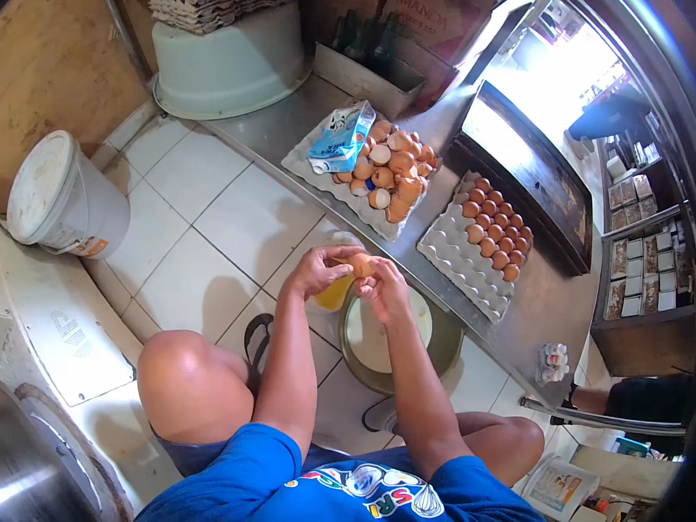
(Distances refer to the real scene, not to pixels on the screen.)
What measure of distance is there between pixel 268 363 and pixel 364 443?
1.811 feet

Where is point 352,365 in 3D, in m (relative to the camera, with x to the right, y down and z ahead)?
(0.014, 0.247, 0.599)

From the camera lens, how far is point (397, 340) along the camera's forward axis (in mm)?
455

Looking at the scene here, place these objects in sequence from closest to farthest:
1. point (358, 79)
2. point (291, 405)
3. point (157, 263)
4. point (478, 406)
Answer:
point (291, 405)
point (358, 79)
point (157, 263)
point (478, 406)

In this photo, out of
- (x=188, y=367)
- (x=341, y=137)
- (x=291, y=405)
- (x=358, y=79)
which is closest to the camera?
(x=188, y=367)

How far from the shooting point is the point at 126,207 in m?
0.684

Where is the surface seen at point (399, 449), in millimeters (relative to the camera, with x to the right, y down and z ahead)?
(119, 390, 448)

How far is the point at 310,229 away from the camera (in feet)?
2.574

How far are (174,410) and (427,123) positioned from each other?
43.06 inches

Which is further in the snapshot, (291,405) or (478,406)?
(478,406)

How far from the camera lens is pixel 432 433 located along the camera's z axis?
0.340 meters

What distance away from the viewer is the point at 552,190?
2.492 feet

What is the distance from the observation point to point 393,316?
18.49 inches

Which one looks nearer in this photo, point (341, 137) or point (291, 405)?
point (291, 405)

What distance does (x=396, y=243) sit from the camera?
60.2 cm

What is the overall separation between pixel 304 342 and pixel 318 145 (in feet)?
1.364

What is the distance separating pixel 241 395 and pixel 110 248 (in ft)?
2.432

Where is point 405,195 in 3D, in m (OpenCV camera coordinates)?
(0.116, -0.131, 0.518)

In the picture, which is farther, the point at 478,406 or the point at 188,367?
the point at 478,406

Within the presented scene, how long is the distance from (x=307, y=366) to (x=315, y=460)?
0.192 meters

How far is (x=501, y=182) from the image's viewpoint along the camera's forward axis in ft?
2.229

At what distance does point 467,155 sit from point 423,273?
39.3cm

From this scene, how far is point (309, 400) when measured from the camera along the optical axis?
0.365 metres
